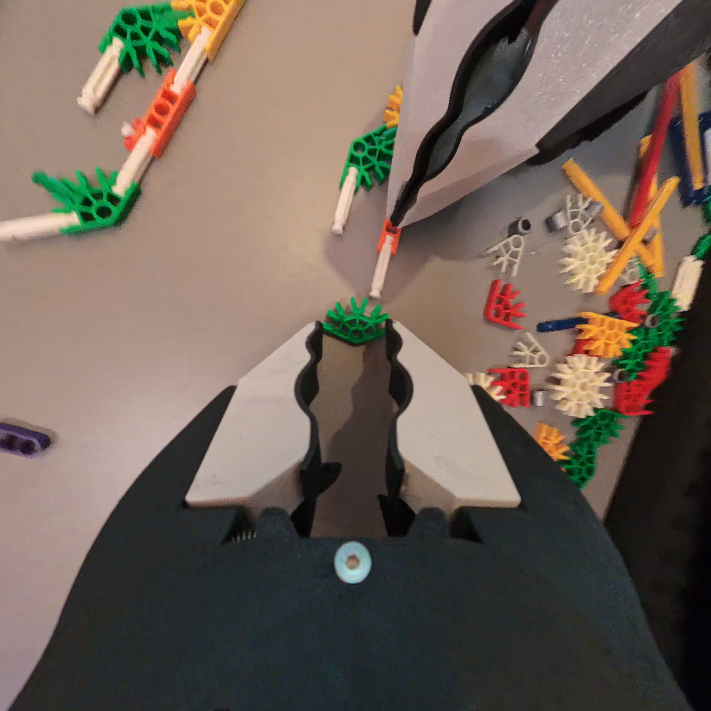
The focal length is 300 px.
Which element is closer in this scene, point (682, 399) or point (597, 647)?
point (597, 647)

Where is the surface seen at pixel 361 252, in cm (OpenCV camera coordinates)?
(0.4, -5.6, 16.1)

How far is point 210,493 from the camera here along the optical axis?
0.06 m

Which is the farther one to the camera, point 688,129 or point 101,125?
point 688,129

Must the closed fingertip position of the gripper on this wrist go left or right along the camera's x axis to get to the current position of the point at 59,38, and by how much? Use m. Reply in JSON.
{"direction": "left", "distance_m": 0.130}

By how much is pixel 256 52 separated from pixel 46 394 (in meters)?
0.19

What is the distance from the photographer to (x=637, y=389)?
7.53 inches

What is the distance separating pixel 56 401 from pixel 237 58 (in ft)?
0.60

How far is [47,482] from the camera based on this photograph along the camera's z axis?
13.9cm

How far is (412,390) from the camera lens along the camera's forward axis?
91mm

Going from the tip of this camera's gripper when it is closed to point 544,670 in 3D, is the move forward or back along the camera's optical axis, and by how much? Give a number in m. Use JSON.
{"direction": "back", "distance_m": 0.113}

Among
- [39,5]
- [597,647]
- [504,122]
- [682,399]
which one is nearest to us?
[597,647]

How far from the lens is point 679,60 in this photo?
80 mm

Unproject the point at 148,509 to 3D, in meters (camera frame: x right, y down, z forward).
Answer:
(-0.042, 0.031, 0.060)

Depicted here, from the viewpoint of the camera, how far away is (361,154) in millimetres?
153

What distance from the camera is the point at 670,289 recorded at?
0.20m

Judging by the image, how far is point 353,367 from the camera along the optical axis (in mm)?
163

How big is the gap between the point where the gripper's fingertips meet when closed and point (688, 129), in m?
0.25

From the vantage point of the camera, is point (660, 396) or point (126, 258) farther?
point (660, 396)

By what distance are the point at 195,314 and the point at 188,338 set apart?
0.040ft

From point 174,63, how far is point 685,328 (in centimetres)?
32.9

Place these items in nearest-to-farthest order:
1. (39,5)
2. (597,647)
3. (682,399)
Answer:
(597,647) < (39,5) < (682,399)

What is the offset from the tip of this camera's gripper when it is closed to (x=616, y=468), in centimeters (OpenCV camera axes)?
(17.4, 9.1, 4.8)

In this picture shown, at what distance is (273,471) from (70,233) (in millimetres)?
149

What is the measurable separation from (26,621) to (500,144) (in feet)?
0.95

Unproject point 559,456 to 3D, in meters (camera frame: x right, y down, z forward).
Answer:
(0.126, 0.062, 0.184)

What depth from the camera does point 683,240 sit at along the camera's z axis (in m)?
0.20
